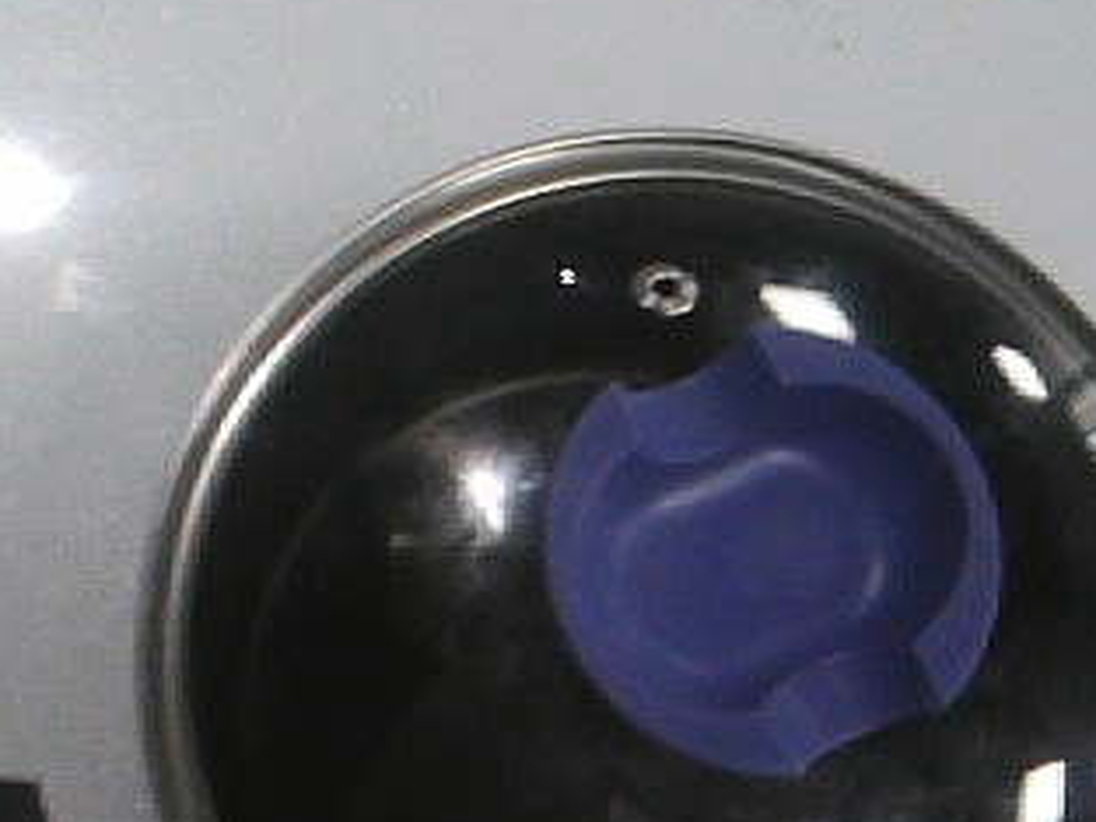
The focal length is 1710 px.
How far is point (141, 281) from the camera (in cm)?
36.9
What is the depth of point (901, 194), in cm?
30.2
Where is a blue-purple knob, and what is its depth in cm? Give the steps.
Position in the image: (775, 540)
Endpoints: (569, 634), (981, 467)
Size in pixels = √((981 - 569)² + (634 - 467)²) = 445 px
True size ≈ 6.1 cm
Depth = focal length × true size / size in pixels = 1710 × 6.1 / 445 = 23.4 cm
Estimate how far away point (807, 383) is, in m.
0.234
